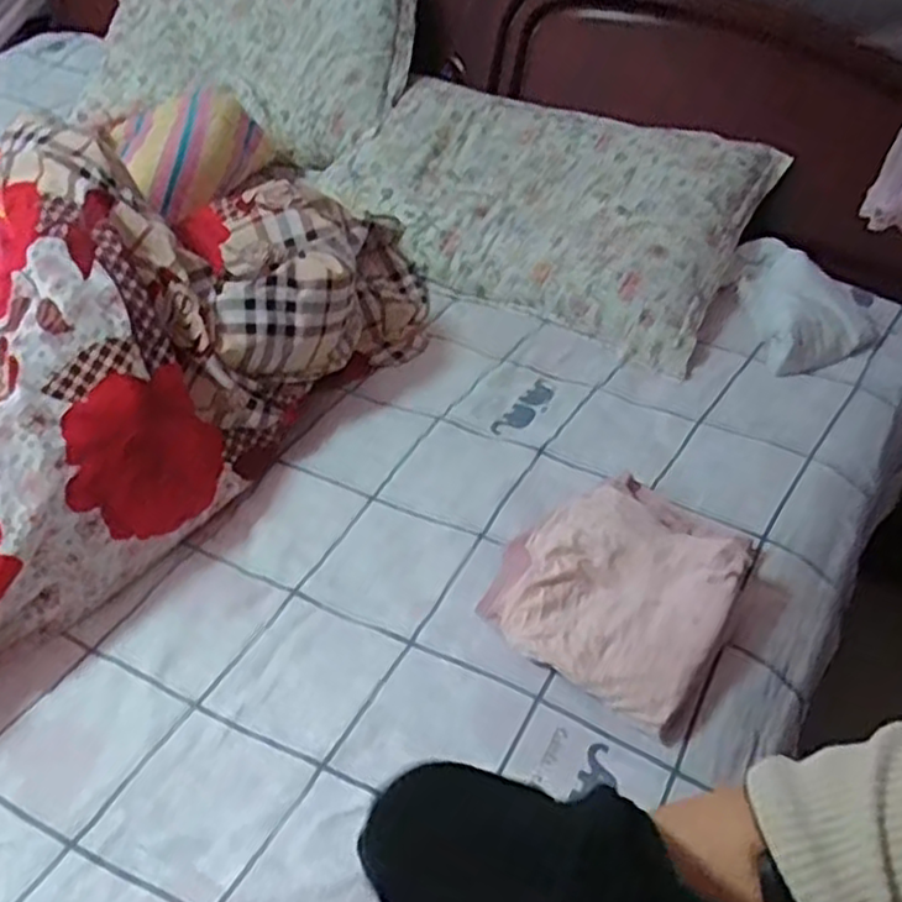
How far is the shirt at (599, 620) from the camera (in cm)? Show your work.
Endpoints: (512, 540), (720, 648)
Physical size ~ 25.5 cm
Size in the image = sqrt((720 - 512)**2 + (648 - 540)**2) = 234 px
Focal length ~ 840 px
Distance = focal length * physical size / size in the image = 840 * 25.5 / 234 = 91.5 cm
